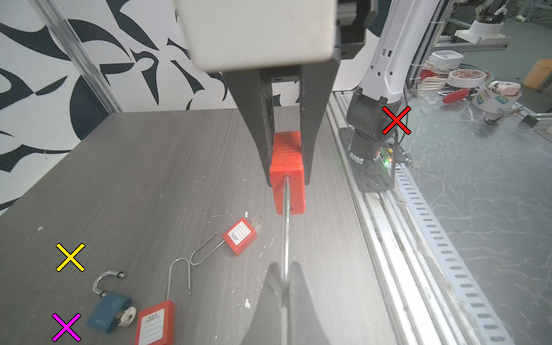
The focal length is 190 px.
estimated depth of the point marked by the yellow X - 32.6 centimetres
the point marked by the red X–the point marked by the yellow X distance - 60.5 centimetres
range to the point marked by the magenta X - 26.2 centimetres
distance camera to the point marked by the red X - 34.6 centimetres
